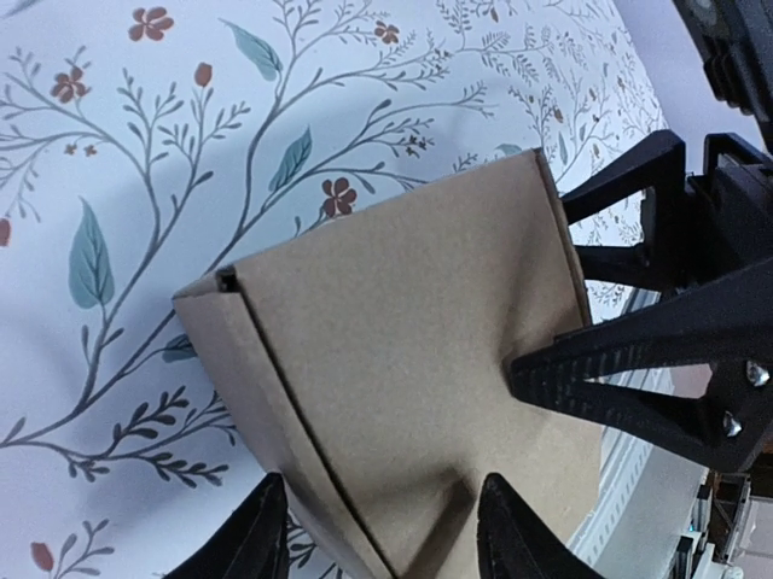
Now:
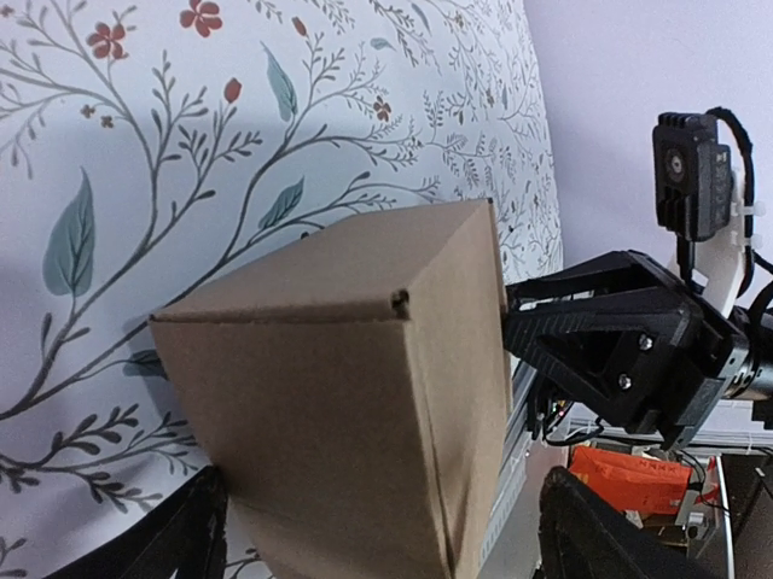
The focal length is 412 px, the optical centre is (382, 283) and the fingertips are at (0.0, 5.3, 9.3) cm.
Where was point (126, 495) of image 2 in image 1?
[191, 470]
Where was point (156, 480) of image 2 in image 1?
[218, 453]
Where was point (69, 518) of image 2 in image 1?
[143, 496]
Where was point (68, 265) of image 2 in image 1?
[90, 281]
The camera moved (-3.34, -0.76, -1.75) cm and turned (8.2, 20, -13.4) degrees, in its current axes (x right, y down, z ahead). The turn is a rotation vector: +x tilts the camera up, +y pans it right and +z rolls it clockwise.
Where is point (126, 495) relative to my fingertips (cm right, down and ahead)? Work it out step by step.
Same point in image 1: (191, 470)
Lens distortion: significant, but it mostly cancels in the depth
With the camera's turn undone = (191, 470) rotated by (-8.2, -20, 13.4) degrees = (-130, 530)
Shift in x = -130 - 126 = -256 px
Pixels from centre = -130 - 382 = -512 px
Depth = (focal length × move right - pixels from centre × move ahead) / shift = (412 × (-3.34) - (-512) × (-1.75)) / (-256) = (-1376.08 - 896) / (-256) = -2272.08 / (-256) = 8.9 cm
Right of the camera ≈ -7.2 cm
Down from the camera ≈ 5.9 cm
From the fingertips = (right, down, depth) - fingertips = (-7.2, 5.9, 8.9) - (0.0, 5.3, 9.3) = (-7.2, 0.6, -0.4) cm
Would closing now pinch that exact spot? no
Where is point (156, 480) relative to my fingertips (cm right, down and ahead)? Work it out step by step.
Same point in image 1: (218, 453)
Lens distortion: significant, but it mostly cancels in the depth
With the camera's turn undone = (218, 453) rotated by (-8.2, -20, 13.4) degrees = (-71, 507)
Shift in x = -71 - 156 = -227 px
Pixels from centre = -71 - 382 = -453 px
Depth = (focal length × move right - pixels from centre × move ahead) / shift = (412 × (-3.34) - (-453) × (-1.75)) / (-227) = (-1376.08 - 792.75) / (-227) = -2168.83 / (-227) = 9.6 cm
Right of the camera ≈ -6.4 cm
Down from the camera ≈ 5.6 cm
From the fingertips = (right, down, depth) - fingertips = (-6.4, 5.6, 9.6) - (0.0, 5.3, 9.3) = (-6.4, 0.3, 0.3) cm
Would closing now pinch that exact spot? no
